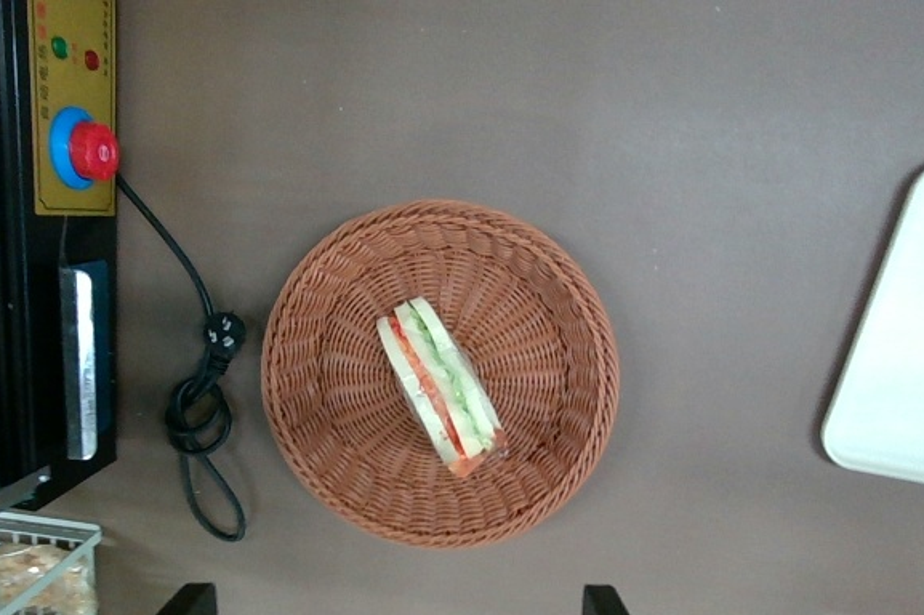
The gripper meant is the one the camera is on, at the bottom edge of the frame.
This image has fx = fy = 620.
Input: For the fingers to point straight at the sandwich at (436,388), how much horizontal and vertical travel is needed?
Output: Right 0.3 cm / up 0.5 cm
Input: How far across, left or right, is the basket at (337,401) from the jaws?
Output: Left 8.8 cm
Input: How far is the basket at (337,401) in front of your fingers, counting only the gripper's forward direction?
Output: 40.0 cm
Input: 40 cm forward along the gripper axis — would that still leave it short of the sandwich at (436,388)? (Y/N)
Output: N
